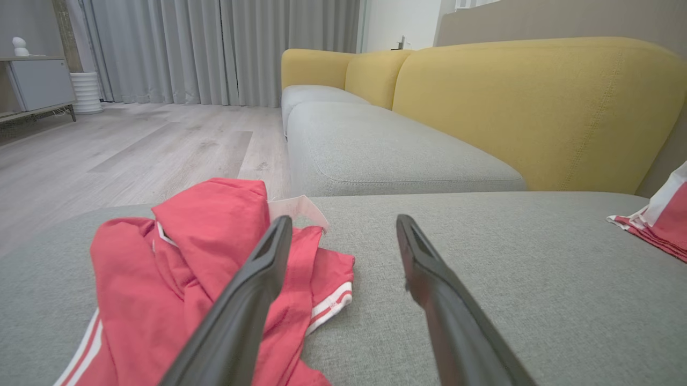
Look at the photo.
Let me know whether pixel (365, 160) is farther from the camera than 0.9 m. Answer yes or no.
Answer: No.
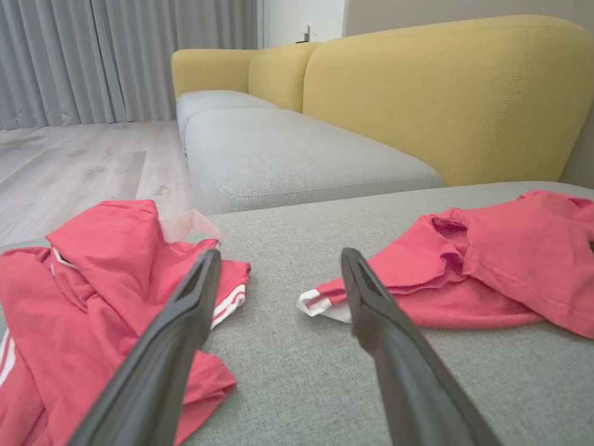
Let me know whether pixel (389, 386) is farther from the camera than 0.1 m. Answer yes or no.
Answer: No.
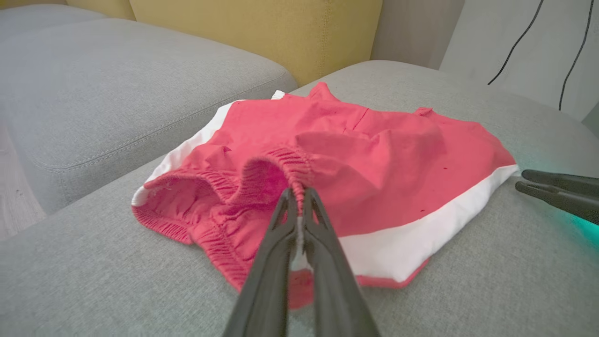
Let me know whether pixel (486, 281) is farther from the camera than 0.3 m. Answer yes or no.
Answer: No.
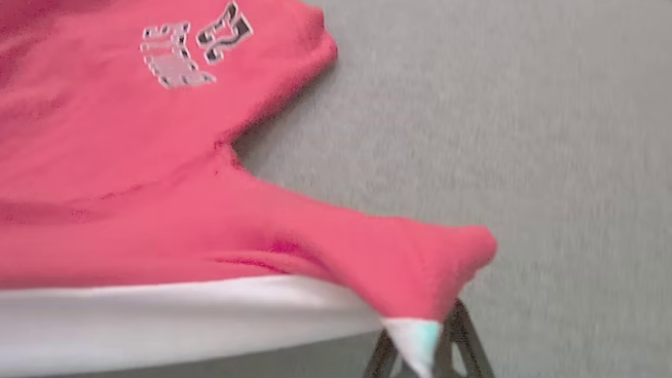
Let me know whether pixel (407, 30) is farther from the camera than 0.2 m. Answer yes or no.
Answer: Yes.
